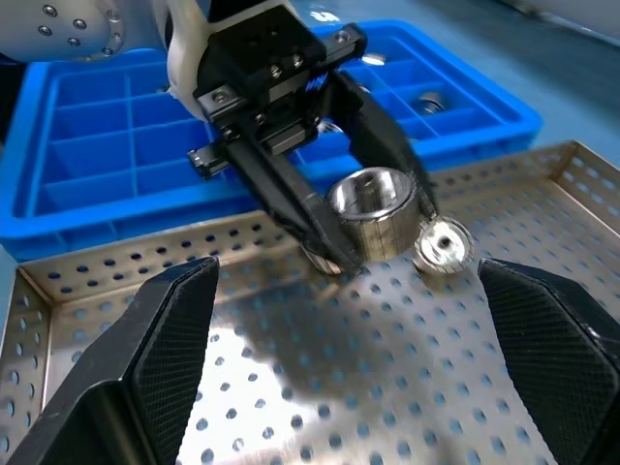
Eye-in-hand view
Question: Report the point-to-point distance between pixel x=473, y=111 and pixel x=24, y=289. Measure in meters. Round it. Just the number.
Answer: 0.34

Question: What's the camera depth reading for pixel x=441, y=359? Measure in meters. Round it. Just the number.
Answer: 0.21

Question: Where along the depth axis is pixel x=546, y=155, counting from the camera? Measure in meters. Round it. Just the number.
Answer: 0.30

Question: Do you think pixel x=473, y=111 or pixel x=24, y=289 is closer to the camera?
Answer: pixel x=24, y=289

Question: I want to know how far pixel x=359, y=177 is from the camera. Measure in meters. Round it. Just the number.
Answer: 0.16

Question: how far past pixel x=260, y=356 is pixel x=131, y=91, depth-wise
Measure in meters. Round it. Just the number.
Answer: 0.15

